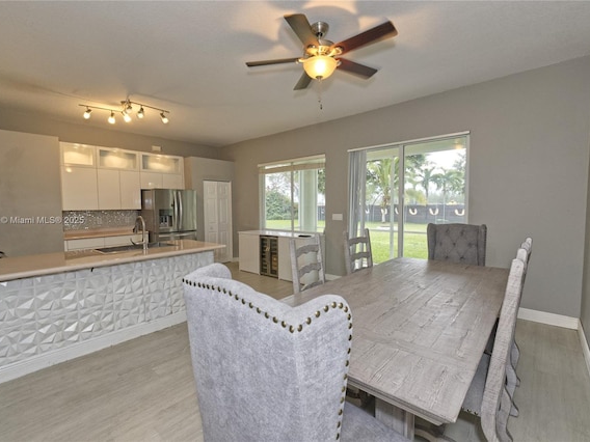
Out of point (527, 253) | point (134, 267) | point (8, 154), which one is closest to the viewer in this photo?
point (527, 253)

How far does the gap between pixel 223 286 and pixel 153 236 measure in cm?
503

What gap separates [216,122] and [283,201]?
1.97 m

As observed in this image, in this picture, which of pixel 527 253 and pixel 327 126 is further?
pixel 327 126

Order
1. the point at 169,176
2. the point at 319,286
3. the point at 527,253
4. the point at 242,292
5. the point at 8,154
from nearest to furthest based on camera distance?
1. the point at 242,292
2. the point at 527,253
3. the point at 319,286
4. the point at 8,154
5. the point at 169,176

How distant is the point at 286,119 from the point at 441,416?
180 inches

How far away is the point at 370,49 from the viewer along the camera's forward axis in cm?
257

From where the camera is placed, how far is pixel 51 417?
171 cm

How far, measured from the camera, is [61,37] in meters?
2.23

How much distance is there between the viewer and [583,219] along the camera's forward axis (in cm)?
291

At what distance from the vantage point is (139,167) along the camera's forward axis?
5.10 meters

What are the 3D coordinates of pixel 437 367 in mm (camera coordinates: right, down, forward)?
(491, 509, 997)

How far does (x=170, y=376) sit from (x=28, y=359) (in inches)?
45.1

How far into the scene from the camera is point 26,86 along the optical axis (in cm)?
314

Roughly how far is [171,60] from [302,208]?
11.2ft

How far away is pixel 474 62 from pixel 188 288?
135 inches

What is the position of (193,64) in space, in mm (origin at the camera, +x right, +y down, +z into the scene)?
(-1012, -1552, 2754)

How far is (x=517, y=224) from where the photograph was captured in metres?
3.24

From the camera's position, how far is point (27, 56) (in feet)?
8.14

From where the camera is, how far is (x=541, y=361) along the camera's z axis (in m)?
2.41

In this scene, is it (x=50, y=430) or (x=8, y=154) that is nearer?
(x=50, y=430)

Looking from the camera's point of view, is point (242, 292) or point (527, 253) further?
point (527, 253)

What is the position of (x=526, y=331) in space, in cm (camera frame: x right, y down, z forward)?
(234, 112, 297)
